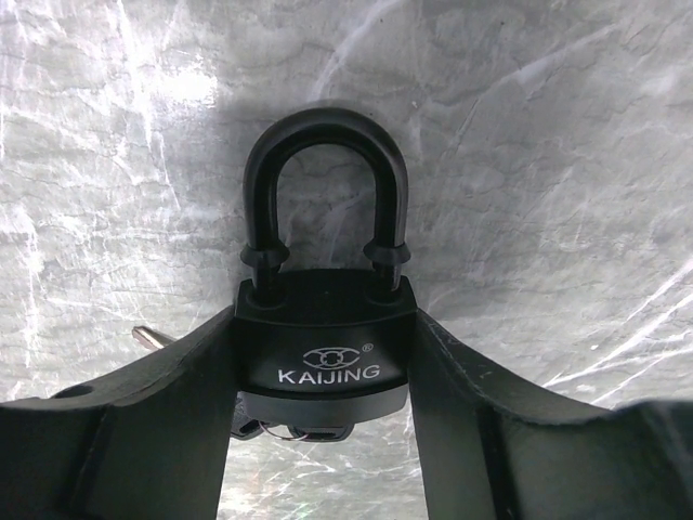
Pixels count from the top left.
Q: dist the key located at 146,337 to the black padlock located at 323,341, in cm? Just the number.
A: 8.1
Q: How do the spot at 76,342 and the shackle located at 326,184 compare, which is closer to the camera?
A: shackle located at 326,184
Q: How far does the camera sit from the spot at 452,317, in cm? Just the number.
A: 15.1
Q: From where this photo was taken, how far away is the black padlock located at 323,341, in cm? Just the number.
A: 11.9
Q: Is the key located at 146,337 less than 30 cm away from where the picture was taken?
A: yes
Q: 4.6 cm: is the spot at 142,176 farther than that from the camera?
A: yes
